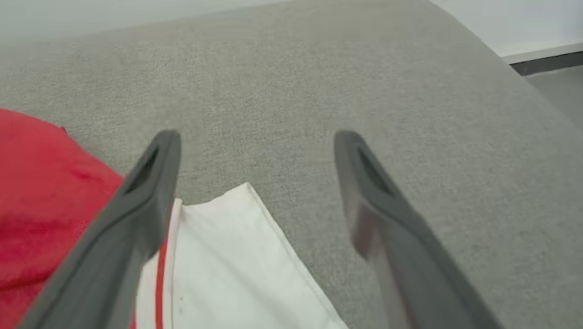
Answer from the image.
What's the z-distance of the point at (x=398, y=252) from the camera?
Close to 8.0 centimeters.

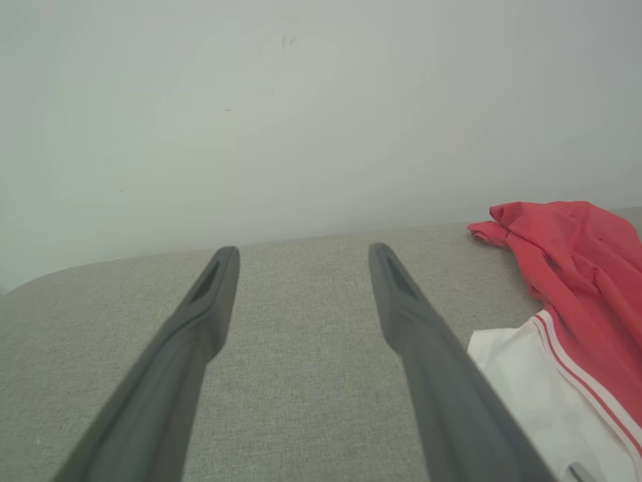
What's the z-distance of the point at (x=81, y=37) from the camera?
Close to 44.5 centimeters.

